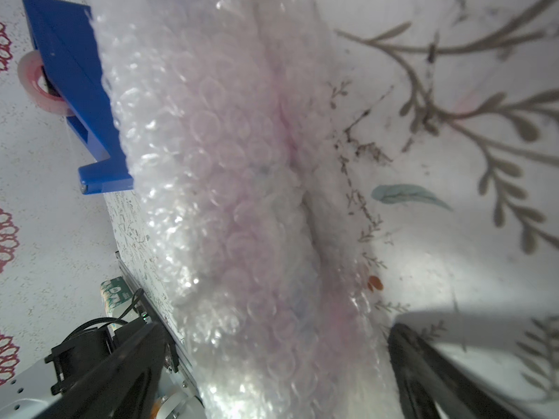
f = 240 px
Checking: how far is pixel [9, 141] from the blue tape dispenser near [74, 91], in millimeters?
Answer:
roughly 526 millimeters
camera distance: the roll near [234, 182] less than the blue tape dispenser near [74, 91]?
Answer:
Yes
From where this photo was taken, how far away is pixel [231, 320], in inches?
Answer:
About 3 inches from the camera.
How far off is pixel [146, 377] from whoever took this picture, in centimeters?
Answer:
It's 9 centimeters away.
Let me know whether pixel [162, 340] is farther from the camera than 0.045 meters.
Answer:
Yes
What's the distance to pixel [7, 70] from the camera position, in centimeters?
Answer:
Pixel [7, 70] sits about 48 centimeters away.
